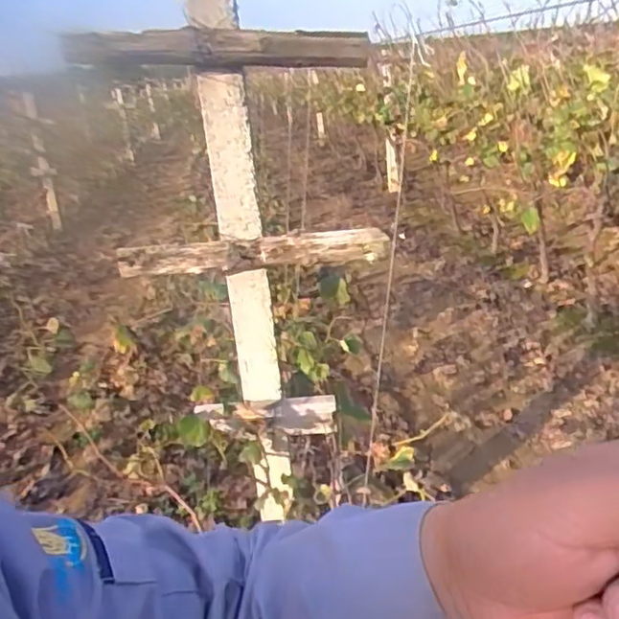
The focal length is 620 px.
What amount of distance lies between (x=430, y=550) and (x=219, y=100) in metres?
1.030

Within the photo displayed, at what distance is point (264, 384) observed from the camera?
1.503m

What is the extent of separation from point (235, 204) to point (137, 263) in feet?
0.762

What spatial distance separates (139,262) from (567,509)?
1.116 m

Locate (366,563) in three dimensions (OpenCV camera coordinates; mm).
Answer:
(28, 123, 299)

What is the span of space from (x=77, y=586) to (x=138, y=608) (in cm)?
3.3

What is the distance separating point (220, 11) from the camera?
40.43 inches

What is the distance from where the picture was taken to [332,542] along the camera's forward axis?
32.4 centimetres

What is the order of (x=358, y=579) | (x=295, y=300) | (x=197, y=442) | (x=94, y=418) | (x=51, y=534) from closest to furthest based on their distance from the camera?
(x=358, y=579) → (x=51, y=534) → (x=197, y=442) → (x=295, y=300) → (x=94, y=418)

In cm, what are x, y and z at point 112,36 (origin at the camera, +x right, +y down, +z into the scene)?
(-33.1, -45.9, 104.1)

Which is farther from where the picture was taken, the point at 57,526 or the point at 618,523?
the point at 57,526

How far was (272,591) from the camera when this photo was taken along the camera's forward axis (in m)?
0.338

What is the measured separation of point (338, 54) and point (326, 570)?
956 mm

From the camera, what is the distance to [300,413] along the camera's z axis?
146.5cm

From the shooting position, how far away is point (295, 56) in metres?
1.070

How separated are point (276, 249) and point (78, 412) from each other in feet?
5.343

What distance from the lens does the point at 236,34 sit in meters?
1.016

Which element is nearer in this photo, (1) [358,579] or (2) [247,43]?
(1) [358,579]

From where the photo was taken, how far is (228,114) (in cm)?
114.8

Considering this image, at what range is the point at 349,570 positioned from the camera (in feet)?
1.007

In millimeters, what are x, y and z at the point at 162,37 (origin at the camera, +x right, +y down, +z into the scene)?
(-242, -446, 1016)

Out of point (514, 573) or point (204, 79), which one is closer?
point (514, 573)

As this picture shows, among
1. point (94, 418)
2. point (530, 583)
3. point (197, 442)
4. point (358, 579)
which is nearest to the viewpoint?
point (530, 583)
